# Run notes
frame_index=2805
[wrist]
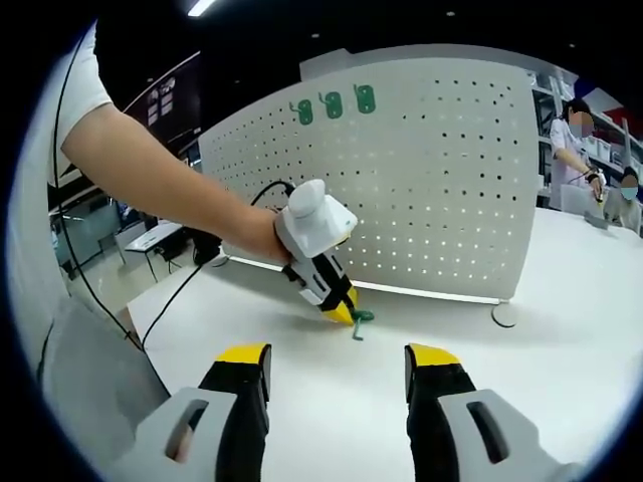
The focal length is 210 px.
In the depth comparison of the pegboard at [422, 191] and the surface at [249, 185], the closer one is the pegboard at [422, 191].
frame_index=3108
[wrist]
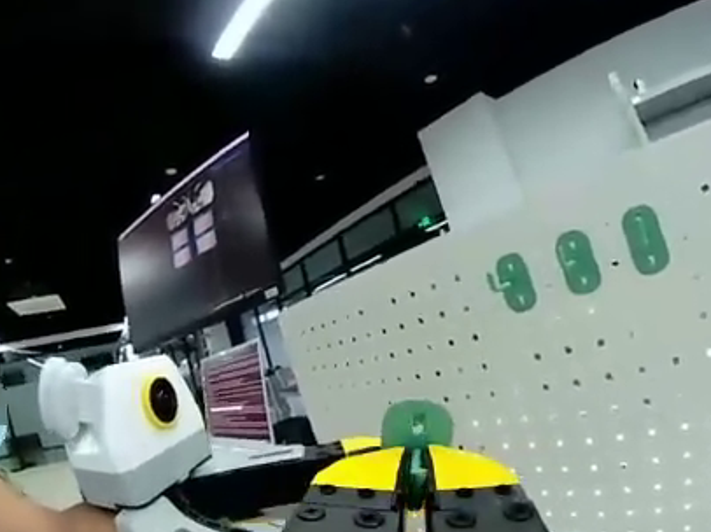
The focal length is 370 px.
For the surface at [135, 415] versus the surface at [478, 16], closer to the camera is the surface at [135, 415].
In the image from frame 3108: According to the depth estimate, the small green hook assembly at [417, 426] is 12.1 cm from the camera.
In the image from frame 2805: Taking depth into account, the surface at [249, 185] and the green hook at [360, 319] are 34.5 cm apart.
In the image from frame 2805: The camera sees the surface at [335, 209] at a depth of 22.5 cm.
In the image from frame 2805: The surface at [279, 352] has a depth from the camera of 26.4 cm.
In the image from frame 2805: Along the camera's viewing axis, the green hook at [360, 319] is 30.6 cm out.
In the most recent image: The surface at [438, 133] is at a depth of 296.4 cm.
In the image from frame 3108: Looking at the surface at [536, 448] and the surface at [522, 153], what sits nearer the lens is the surface at [536, 448].
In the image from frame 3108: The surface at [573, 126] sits 225.5 cm from the camera.
